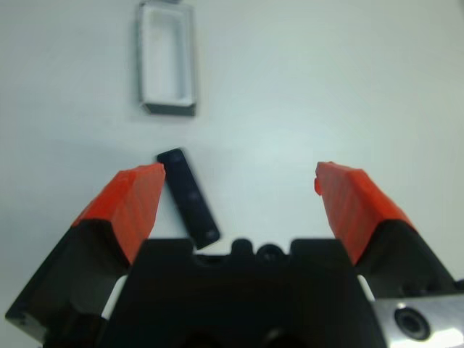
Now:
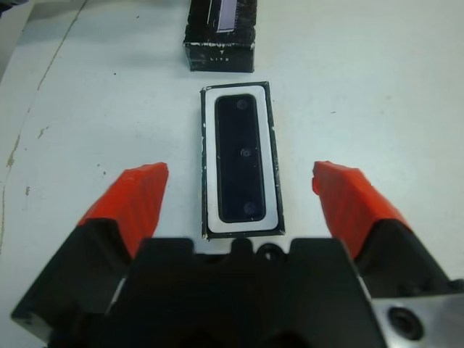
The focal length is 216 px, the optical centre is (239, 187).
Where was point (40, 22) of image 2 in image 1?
out of view
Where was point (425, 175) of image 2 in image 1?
[305, 85]
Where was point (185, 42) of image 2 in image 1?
out of view
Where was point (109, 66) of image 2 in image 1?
out of view
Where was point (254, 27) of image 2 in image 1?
out of view
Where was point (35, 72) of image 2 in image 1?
out of view
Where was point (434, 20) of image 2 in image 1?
out of view
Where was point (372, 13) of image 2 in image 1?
out of view
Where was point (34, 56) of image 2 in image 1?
out of view
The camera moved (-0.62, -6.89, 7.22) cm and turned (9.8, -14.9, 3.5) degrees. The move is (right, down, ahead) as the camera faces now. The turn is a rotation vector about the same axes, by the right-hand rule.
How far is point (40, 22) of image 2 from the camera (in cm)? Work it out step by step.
Same point in image 1: out of view, so can't triangulate
Estimated depth ≈ 20.8 cm
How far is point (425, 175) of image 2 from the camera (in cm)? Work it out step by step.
Same point in image 1: (305, 85)
Lens distortion: small
Corrected for the turn = (305, 85) rotated by (-9.8, 14.9, -3.5) degrees = (360, 113)
Parallax in x = 360 − 425 = -65 px
Pixels from centre = 360 − 239 = 121 px
Depth = (focal length × move right − pixels from centre × move ahead) / parallax = (216 × (-0.62) − 121 × 7.22) / (-65) = (-133.92 − 873.62) / (-65) = -1007.54 / (-65) = 15.5 cm
